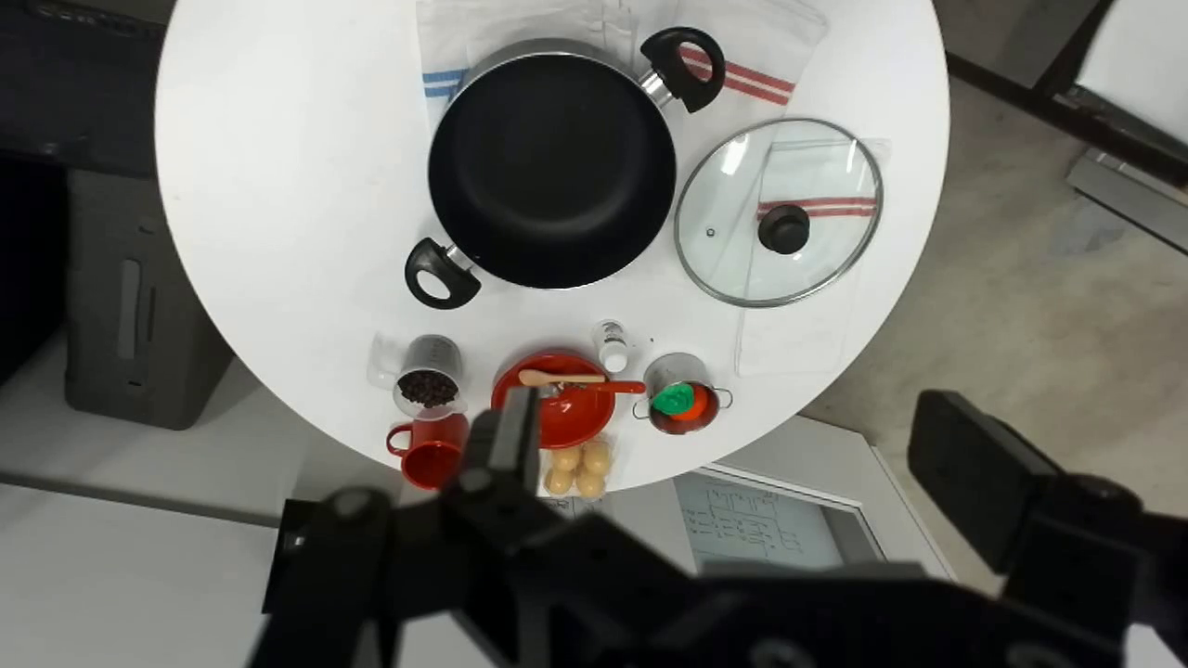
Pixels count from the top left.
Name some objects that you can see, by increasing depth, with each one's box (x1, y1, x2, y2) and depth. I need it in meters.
1. white striped towel: [666, 0, 827, 183]; 0.708 m
2. black cooking pot: [405, 28, 726, 309]; 0.765 m
3. glass pot lid: [675, 119, 884, 307]; 0.807 m
4. white salt shaker: [592, 319, 628, 373]; 0.885 m
5. small metal pot: [632, 353, 733, 435]; 0.927 m
6. red mug: [386, 414, 469, 490]; 0.938 m
7. white striped towel: [735, 138, 891, 377]; 0.943 m
8. red plate: [491, 352, 616, 449]; 0.971 m
9. brown egg: [551, 446, 582, 471]; 1.006 m
10. brown egg: [582, 442, 611, 476]; 1.012 m
11. brown egg: [545, 468, 575, 495]; 1.017 m
12. brown egg: [576, 469, 605, 498]; 1.023 m
13. whiteboard: [0, 484, 276, 668]; 1.097 m
14. gray plastic case: [65, 171, 232, 430]; 1.358 m
15. whiteboard: [674, 473, 844, 571]; 1.740 m

